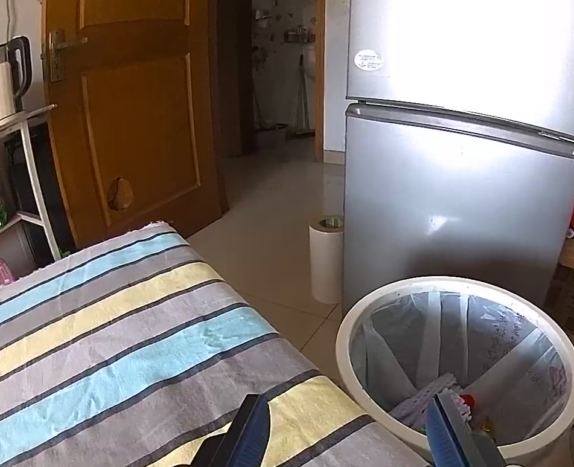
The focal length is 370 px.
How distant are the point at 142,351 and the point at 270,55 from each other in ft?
11.47

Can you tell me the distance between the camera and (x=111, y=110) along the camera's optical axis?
1.19 meters

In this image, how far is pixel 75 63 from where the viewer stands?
1006 mm

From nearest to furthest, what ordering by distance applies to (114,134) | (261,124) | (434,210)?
1. (434,210)
2. (114,134)
3. (261,124)

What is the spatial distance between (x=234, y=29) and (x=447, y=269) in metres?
2.73

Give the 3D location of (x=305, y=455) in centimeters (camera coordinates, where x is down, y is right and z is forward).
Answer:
(12.1, 0.7, 17.8)

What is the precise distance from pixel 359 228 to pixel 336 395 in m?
0.62

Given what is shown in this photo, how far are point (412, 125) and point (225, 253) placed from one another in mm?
1008

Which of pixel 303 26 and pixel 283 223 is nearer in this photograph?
pixel 283 223

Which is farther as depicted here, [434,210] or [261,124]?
[261,124]

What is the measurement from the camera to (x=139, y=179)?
54.37 inches

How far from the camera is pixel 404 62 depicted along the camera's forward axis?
62.6 centimetres

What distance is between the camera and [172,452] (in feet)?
0.60

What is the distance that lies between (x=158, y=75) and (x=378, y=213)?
3.557ft

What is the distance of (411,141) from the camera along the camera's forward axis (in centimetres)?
67.1

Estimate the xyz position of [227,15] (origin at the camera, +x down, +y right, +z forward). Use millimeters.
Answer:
(-1761, -537, 2592)

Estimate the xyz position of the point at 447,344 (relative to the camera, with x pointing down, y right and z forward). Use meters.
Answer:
(0.136, 0.199, 0.416)

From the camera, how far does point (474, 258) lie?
68.0 centimetres

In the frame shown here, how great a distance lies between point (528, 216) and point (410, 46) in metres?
0.39

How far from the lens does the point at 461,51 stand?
555 millimetres

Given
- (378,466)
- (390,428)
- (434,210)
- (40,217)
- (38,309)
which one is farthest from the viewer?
(40,217)

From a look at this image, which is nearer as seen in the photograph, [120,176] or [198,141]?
[120,176]

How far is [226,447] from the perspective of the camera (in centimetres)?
8.4
